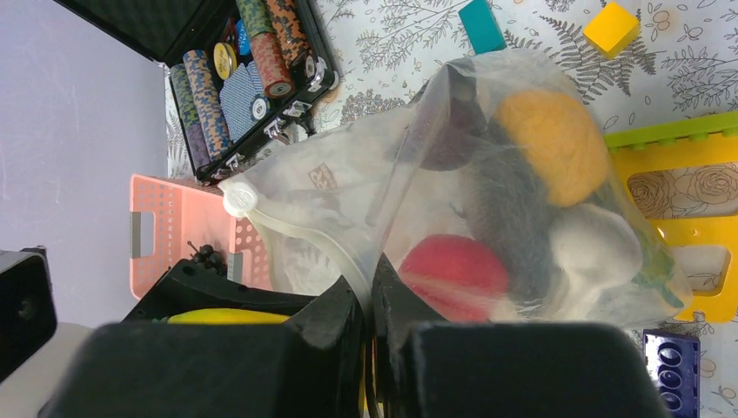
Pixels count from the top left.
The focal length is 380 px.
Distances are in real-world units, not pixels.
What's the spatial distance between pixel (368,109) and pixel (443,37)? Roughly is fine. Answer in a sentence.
Measured point to point, pixel (368,109) and pixel (443,37) are 11 centimeters apart.
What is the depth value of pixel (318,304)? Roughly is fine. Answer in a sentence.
In this image, the depth of pixel (318,304) is roughly 9 centimeters.
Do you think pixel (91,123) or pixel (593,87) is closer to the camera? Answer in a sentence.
Of pixel (91,123) and pixel (593,87), the camera is closer to pixel (593,87).
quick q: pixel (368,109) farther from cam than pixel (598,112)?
Yes.
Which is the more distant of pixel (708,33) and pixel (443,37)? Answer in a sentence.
Checking pixel (708,33) against pixel (443,37), the farther from the camera turns out to be pixel (443,37).
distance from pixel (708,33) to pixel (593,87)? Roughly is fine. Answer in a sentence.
The vector from pixel (708,33) to pixel (593,87) has a length of 7 centimeters.
